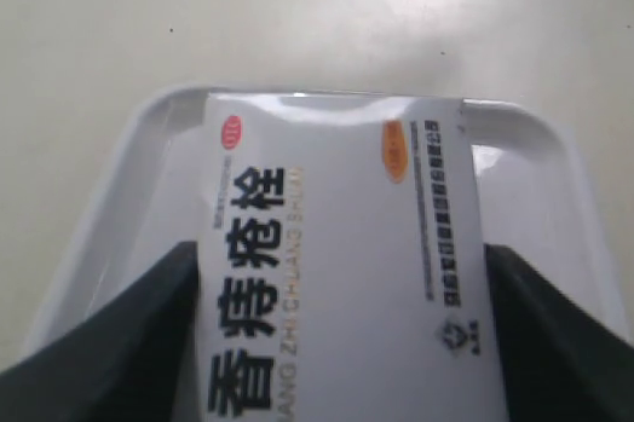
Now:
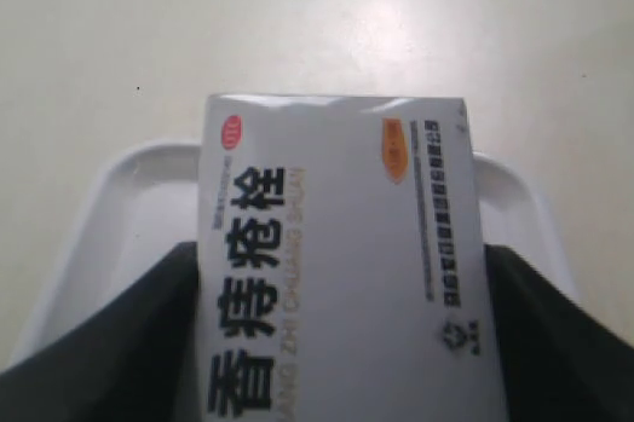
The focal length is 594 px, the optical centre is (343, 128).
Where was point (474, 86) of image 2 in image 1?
[509, 31]
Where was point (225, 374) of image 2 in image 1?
on the gripper
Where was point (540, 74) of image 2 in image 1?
[580, 24]
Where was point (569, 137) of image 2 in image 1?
[607, 90]
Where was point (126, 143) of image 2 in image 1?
[160, 84]
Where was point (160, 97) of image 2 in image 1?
[193, 39]
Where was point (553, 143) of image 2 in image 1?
[590, 95]
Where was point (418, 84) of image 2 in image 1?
[452, 32]
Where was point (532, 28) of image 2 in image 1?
out of view
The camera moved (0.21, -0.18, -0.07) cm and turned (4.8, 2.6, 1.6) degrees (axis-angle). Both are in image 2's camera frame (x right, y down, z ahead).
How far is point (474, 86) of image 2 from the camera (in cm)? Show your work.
Match in image 1: (509, 31)
Lens distortion: small
Without the rotation = (509, 31) rotated by (-4.8, -2.6, -1.6) degrees = (477, 78)
Parallax in y = 78 - 86 = -8 px, too small to triangulate
Depth by eye: about 33.2 cm
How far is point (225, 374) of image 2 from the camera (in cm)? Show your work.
Match in image 1: it moves with the camera, so can't triangulate
Depth by eye: about 9.2 cm
